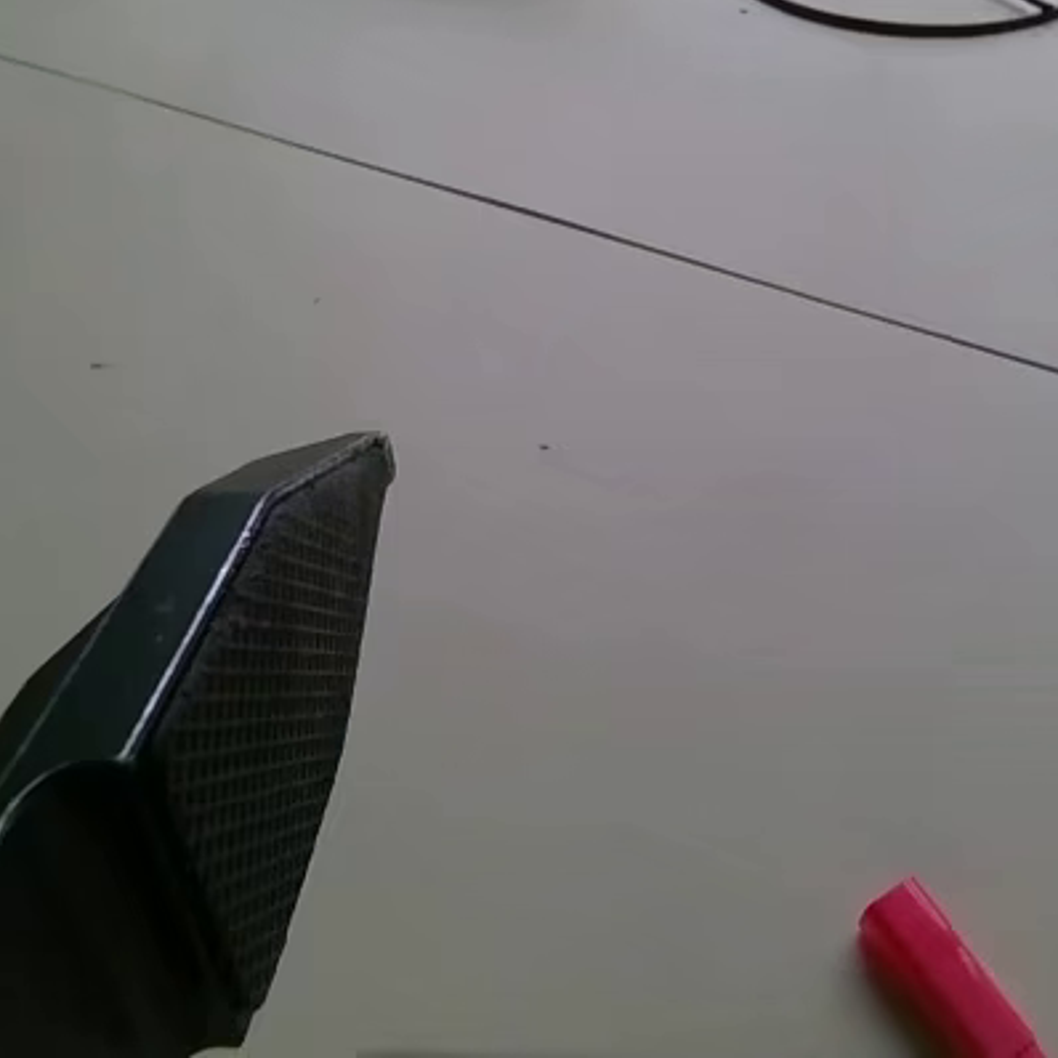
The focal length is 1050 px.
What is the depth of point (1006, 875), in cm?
16.8
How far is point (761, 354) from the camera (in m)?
0.259
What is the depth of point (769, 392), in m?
0.251
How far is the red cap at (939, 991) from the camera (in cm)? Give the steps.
Actual span ≈ 1.1 cm
Edge pixels: (917, 1009), (978, 963)
Apparent span = sqrt((978 - 917)^2 + (1009 - 963)^2) = 76 px
Distance = focal length * actual span / apparent span = 1050 * 1.1 / 76 = 15.2 cm
